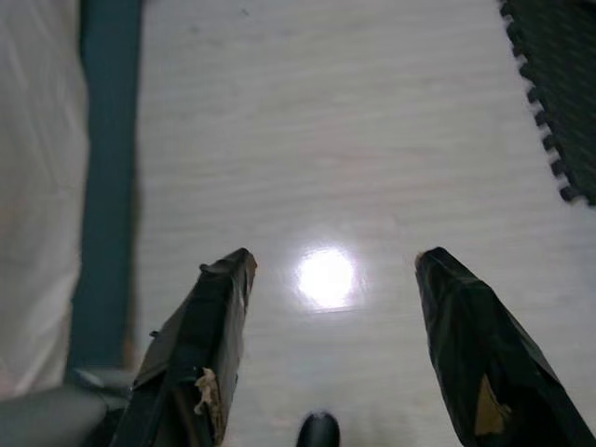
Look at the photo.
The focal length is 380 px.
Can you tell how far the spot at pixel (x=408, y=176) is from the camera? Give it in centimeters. Close to 76.0 centimeters.
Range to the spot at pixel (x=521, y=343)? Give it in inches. The depth is 2.6 inches.
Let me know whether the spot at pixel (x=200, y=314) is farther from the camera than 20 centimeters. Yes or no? No
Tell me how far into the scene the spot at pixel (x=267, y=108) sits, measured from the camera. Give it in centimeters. 82.4 centimeters, roughly.
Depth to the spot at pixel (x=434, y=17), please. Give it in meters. 0.832 meters or so.
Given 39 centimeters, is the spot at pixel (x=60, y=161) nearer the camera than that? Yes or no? No
